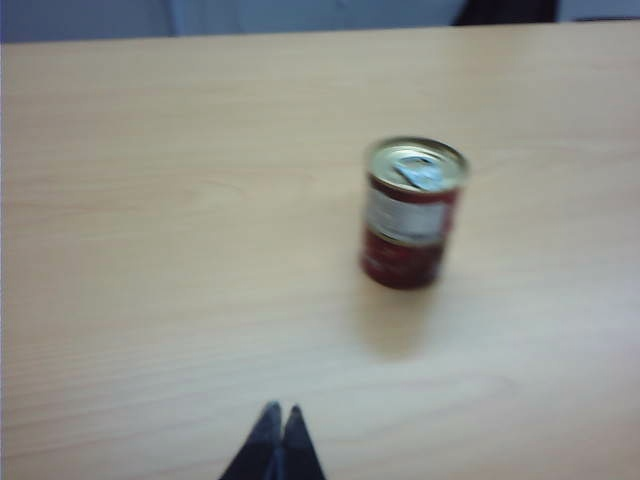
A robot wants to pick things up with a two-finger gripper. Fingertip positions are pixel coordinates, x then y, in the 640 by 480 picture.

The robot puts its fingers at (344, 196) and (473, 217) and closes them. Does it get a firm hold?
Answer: Yes

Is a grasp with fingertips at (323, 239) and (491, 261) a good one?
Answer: No

